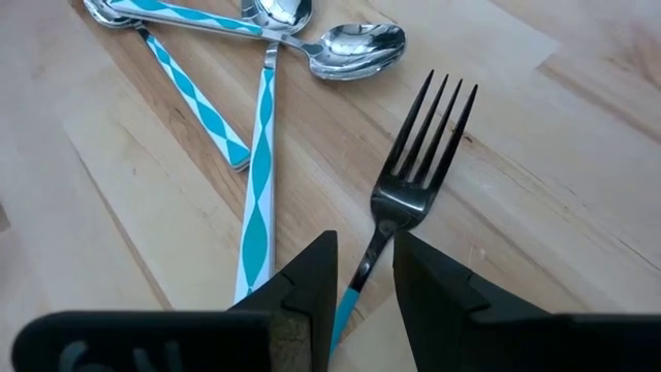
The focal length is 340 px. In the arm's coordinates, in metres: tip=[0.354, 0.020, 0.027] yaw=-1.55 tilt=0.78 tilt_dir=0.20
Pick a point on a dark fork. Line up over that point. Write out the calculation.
Dark fork: at (401, 198)
Where the gripper would land: (374, 259)
Offset right in the image ≈ 0.012 m
Offset up in the image ≈ 0.025 m
Image right, in the arm's axes = (cos(yaw), sin(yaw)) = (cos(-1.55), sin(-1.55)) = (0.021, -1.000)
Image up, in the arm's axes = (-sin(yaw), cos(yaw)) = (1.000, 0.021)
Move = offset right * image right + offset up * image up = 0.012 * (0.021, -1.000) + 0.025 * (1.000, 0.021) = (0.025, -0.011) m
New position = tip + move = (0.354, 0.020) + (0.025, -0.011) = (0.379, 0.009) m
Distance to move = sqrt(0.025^2 + (-0.011)^2) = 0.027 m
Lined up before the move (within 0.02 m)? 0.027 >= 0.02, so no
